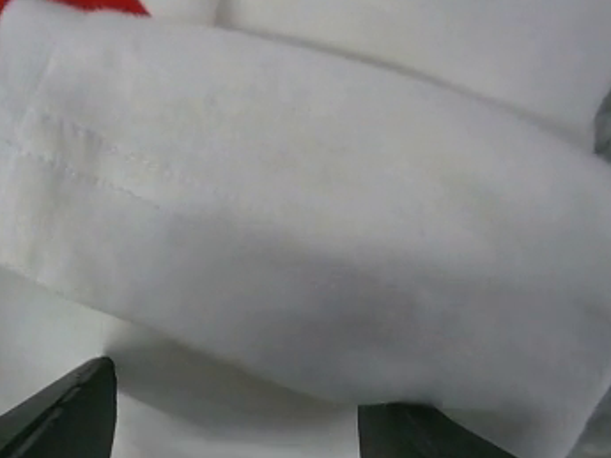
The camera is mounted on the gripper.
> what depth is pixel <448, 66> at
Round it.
0.13 m
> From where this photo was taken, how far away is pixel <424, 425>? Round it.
0.10 m
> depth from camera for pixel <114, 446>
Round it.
0.15 m
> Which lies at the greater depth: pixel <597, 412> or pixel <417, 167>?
pixel <597, 412>
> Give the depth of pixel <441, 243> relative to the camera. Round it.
0.11 m
